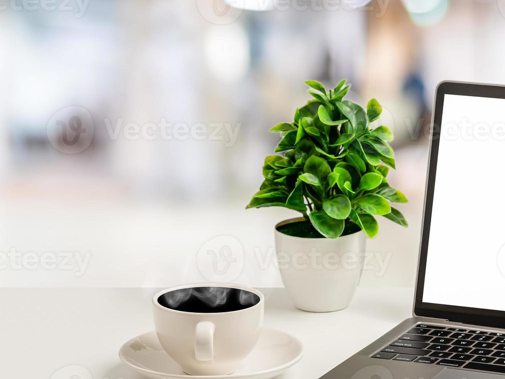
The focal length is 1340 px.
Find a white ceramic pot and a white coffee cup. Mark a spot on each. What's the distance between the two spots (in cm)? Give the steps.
White ceramic pot: at (319, 269), depth: about 123.1 cm
White coffee cup: at (208, 325), depth: about 97.9 cm
Gap in the image plane: about 10.3 cm
Depth gap = 123.1 - 97.9 = 25.2 cm
Straight-line distance = sqrt(gap in the image plane^2 + depth gap^2) = sqrt(10.3^2 + 25.2^2) = 27.2 cm
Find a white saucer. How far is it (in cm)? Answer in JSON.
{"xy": [246, 376], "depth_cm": 98.2}
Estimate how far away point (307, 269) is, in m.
1.232
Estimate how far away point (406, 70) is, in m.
1.629
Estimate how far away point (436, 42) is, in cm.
162.6
